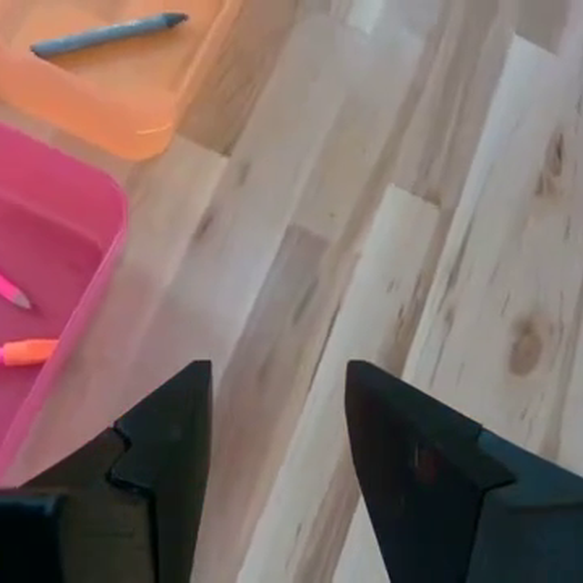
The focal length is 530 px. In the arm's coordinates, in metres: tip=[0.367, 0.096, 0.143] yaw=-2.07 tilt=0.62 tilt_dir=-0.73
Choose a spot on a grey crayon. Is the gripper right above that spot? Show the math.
Grey crayon: at (148, 25)
Spot straight below the gripper: (211, 414)
Gap right in the image ≈ -0.039 m
Gap up in the image ≈ 0.210 m
Image right, in the arm's axes = (cos(yaw), sin(yaw)) = (cos(-2.07), sin(-2.07)) = (-0.479, -0.878)
Image up, in the arm's axes = (-sin(yaw), cos(yaw)) = (0.878, -0.479)
Move = gap right × image right + gap up × image up = -0.039 × (-0.479, -0.878) + 0.210 × (0.878, -0.479) = (0.203, -0.066) m
Target = tip + move = (0.367, 0.096) + (0.203, -0.066) = (0.570, 0.030) m
Length of the move = √(0.203² + (-0.066)²) = 0.213 m
Lined up (within 0.02 m)? 0.213 ≥ 0.02, so no
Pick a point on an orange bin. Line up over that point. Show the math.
Orange bin: at (112, 91)
Spot straight below the gripper: (211, 414)
Gap right in the image ≈ -0.057 m
Gap up in the image ≈ 0.168 m
Image right, in the arm's axes = (cos(yaw), sin(yaw)) = (cos(-2.07), sin(-2.07)) = (-0.479, -0.878)
Image up, in the arm's axes = (-sin(yaw), cos(yaw)) = (0.878, -0.479)
Move = gap right × image right + gap up × image up = -0.057 × (-0.479, -0.878) + 0.168 × (0.878, -0.479) = (0.175, -0.030) m
Target = tip + move = (0.367, 0.096) + (0.175, -0.030) = (0.542, 0.066) m
Length of the move = √(0.175² + (-0.030)²) = 0.178 m
Lined up already (within 0.02 m)? 0.178 ≥ 0.02, so no
